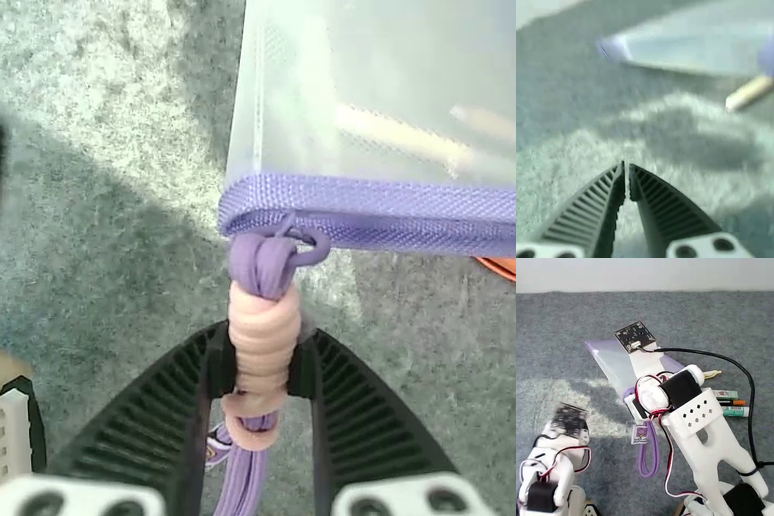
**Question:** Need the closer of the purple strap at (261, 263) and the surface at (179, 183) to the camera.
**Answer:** the purple strap at (261, 263)

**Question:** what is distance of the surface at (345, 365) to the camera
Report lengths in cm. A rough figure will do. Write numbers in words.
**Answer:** eleven centimetres

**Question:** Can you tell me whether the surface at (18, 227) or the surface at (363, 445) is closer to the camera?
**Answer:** the surface at (363, 445)

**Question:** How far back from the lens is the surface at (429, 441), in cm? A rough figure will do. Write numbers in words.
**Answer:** nine centimetres

